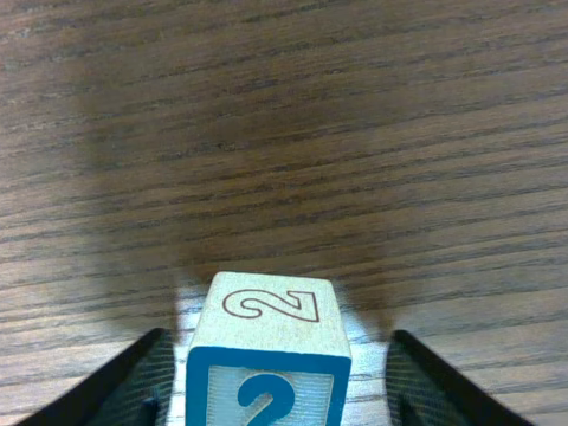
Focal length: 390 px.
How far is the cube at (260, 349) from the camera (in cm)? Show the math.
Real size ≈ 2.8 cm
Edges: (189, 349), (348, 349)
Size in pixels = 348 - 189 = 159 px
Depth = focal length · real size / size in pixels = 390 · 2.8 / 159 = 6.9 cm
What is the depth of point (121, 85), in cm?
8.7
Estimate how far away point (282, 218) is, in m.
0.095
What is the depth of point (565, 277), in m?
0.099
